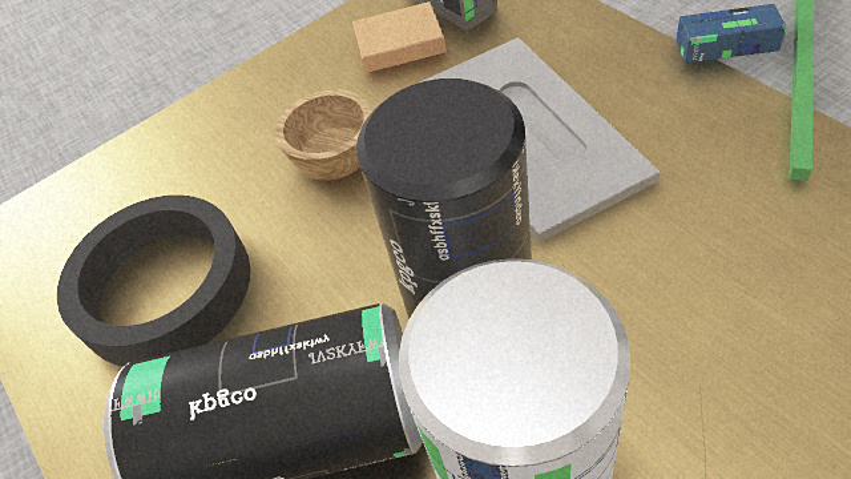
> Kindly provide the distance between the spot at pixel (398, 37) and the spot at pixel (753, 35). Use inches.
About 8.9 inches
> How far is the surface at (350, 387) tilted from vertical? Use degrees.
About 62°
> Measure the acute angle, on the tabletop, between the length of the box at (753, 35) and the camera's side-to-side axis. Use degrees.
About 1°
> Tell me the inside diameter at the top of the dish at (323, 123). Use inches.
About 2.0 inches
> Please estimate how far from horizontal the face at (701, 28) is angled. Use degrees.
About 0°
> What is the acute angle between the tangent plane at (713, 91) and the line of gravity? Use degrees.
About 90°
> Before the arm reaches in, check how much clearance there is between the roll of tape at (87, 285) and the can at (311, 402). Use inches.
About 1.0 inches
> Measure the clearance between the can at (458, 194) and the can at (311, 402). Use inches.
About 0.4 inches
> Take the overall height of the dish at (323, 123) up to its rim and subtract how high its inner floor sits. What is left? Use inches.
About 0.9 inches
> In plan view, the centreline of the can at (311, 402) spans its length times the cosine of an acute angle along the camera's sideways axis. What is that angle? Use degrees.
About 10°
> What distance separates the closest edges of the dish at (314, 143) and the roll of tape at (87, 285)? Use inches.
About 2.0 inches
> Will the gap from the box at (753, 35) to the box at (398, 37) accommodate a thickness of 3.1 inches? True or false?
True
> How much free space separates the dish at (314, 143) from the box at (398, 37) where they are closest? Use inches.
About 1.8 inches
